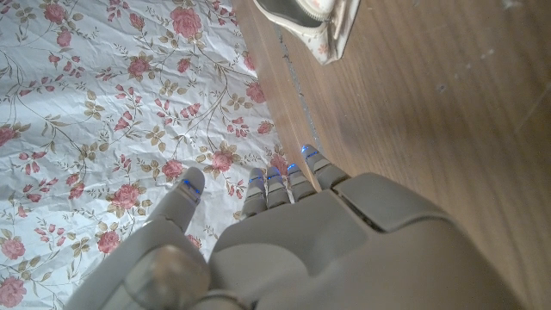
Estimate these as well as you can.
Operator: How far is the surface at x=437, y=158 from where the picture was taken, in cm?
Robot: About 12.0 centimetres from the camera.
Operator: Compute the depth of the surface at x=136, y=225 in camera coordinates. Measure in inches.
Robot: It's 17.8 inches away.
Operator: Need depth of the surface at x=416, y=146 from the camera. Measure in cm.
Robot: 13.2 centimetres.
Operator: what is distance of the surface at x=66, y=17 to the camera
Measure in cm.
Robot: Looks like 50.2 centimetres.
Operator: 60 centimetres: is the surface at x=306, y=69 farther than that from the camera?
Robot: no
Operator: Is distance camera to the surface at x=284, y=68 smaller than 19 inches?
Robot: yes
